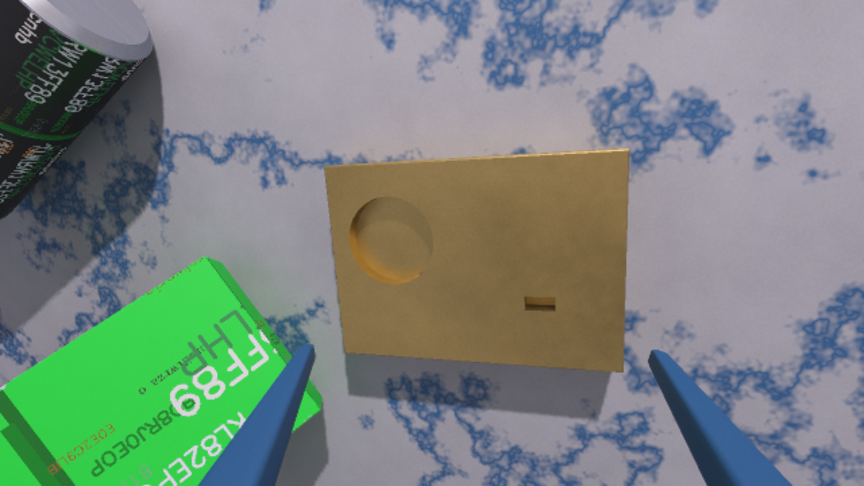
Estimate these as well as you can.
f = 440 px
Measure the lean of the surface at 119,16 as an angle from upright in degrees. approximately 0°
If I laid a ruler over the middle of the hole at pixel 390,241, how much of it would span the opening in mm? approximately 34 mm
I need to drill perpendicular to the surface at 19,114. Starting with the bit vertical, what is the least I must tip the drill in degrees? approximately 56°
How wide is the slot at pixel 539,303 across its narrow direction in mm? approximately 5 mm
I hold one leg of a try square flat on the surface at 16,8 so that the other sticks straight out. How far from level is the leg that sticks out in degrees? approximately 71°
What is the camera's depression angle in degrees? approximately 70°
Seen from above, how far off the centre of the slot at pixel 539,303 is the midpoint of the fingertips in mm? approximately 14 mm
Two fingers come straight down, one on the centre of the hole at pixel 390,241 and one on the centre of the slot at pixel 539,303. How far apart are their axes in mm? approximately 60 mm
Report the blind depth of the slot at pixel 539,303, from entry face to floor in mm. approximately 6 mm
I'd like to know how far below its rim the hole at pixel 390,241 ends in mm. approximately 6 mm
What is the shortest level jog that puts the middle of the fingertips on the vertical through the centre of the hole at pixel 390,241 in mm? approximately 47 mm
